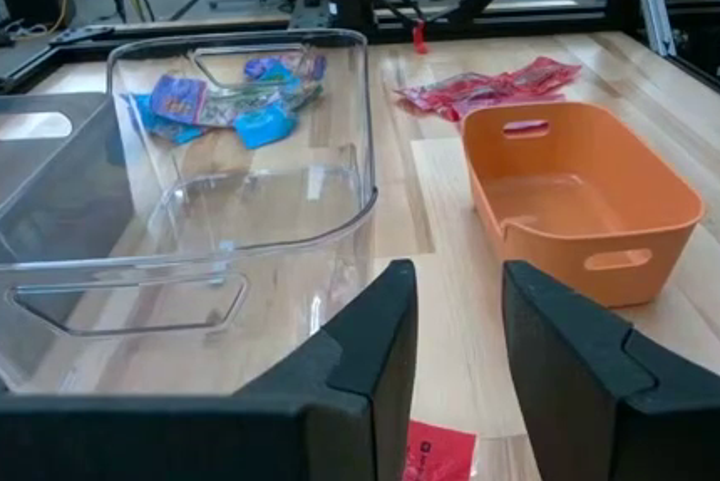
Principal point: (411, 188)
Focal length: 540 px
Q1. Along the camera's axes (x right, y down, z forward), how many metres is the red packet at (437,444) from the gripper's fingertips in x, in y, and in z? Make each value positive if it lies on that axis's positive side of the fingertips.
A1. 0.001, 0.089, 0.117

